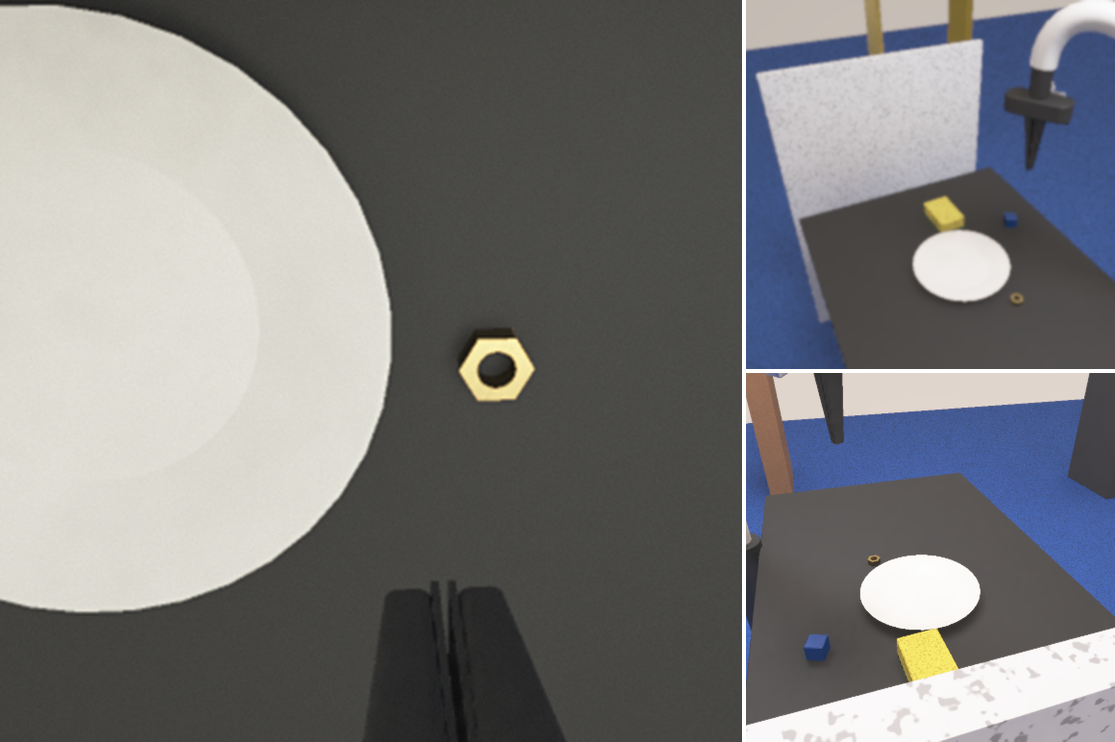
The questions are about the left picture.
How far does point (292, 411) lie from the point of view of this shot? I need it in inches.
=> 18.0
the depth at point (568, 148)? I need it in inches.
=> 16.9
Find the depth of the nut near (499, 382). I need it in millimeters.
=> 458
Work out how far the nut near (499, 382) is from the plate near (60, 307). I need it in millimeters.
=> 176
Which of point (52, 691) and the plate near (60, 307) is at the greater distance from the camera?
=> point (52, 691)
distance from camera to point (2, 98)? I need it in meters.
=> 0.408
